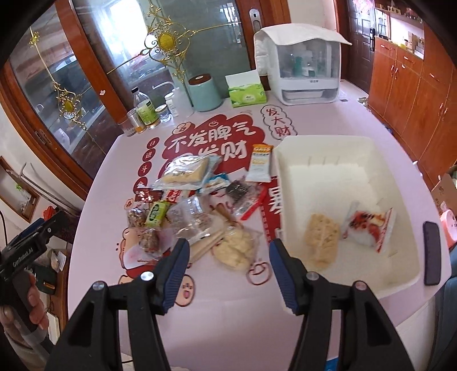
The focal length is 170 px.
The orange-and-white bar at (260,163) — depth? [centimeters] 38.3 cm
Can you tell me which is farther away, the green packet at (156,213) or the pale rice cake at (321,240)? the green packet
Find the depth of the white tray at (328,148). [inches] 12.8 in
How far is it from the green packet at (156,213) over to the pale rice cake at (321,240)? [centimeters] 34.6 cm
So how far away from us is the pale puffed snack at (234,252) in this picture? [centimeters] 27.7 cm
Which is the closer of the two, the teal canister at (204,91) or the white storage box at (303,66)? the white storage box
